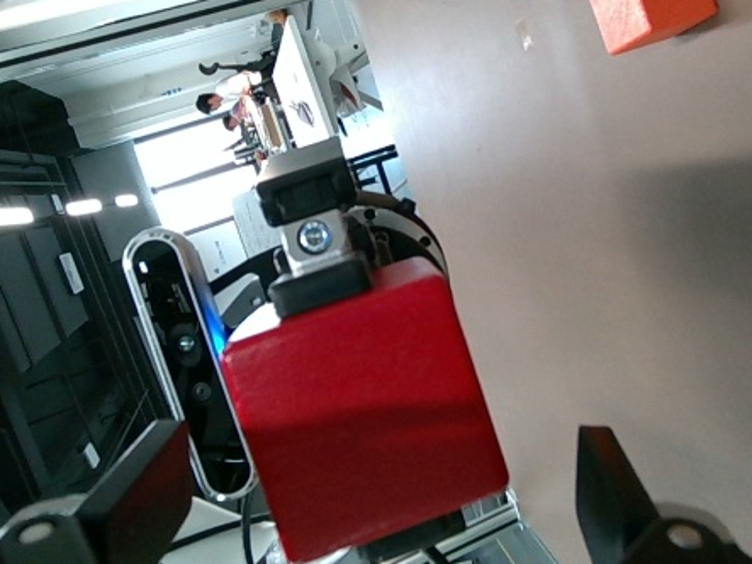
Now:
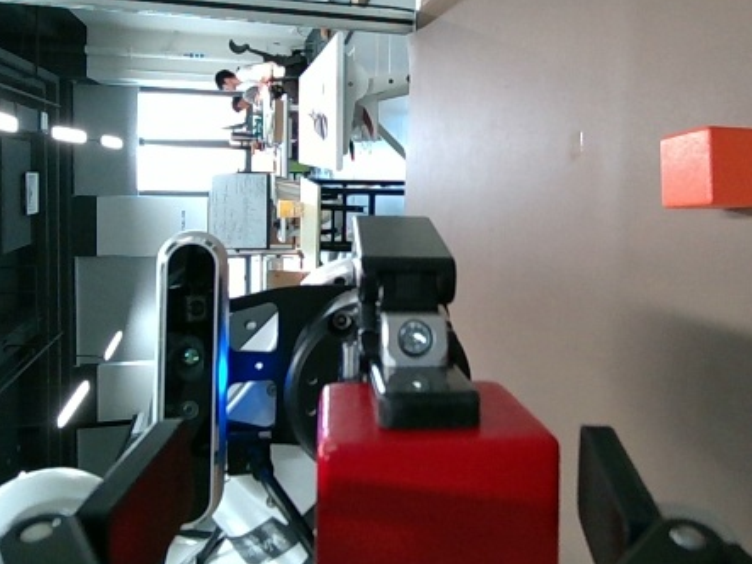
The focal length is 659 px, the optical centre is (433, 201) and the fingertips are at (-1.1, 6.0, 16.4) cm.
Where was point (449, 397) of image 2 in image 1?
[334, 270]
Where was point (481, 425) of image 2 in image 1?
[373, 289]
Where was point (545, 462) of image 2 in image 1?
[437, 301]
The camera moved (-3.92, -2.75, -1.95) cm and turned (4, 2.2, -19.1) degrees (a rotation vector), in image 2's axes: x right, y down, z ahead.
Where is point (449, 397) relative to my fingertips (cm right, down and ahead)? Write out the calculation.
Same point in image 1: (334, 270)
Lens distortion: small
Without the rotation = (334, 270) rotated by (-4, -2.2, 19.1) degrees = (282, 276)
Disparity in x = 282 − 449 = -167 px
Pixels from centre = 282 − 433 = -151 px
Depth = (focal length × move right − pixels from centre × move ahead) ÷ disparity = (659 × (-3.92) − (-151) × (-1.95)) ÷ (-167) = (-2583.28 − 294.45) ÷ (-167) = -2877.73 ÷ (-167) = 17.2 cm
Right of the camera = (x − centre x) × depth ÷ focal length = (449 − 433) × 17.2 ÷ 659 = 0.4 cm
Down from the camera = (y − centre y) × depth ÷ focal length = (397 − 201) × 17.2 ÷ 659 = 5.1 cm
From the fingertips = (right, down, depth) − fingertips = (0.4, 5.1, 17.2) − (-1.1, 6.0, 16.4) = (1.5, -0.9, 0.8) cm
Between the fingers? maybe
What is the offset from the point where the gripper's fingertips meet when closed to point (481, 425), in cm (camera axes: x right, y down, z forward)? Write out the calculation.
Same point in image 1: (373, 289)
Lens distortion: small
Without the rotation = (373, 289) rotated by (-4, -2.2, 19.1) degrees = (313, 307)
Disparity in x = 313 − 481 = -168 px
Pixels from centre = 313 − 433 = -120 px
Depth = (focal length × move right − pixels from centre × move ahead) ÷ disparity = (659 × (-3.92) − (-120) × (-1.95)) ÷ (-168) = (-2583.28 − 234) ÷ (-168) = -2817.28 ÷ (-168) = 16.8 cm
Right of the camera = (x − centre x) × depth ÷ focal length = (481 − 433) × 16.8 ÷ 659 = 1.2 cm
Down from the camera = (y − centre y) × depth ÷ focal length = (425 − 201) × 16.8 ÷ 659 = 5.7 cm
From the fingertips = (right, down, depth) − fingertips = (1.2, 5.7, 16.8) − (-1.1, 6.0, 16.4) = (2.3, -0.3, 0.4) cm
Between the fingers? maybe
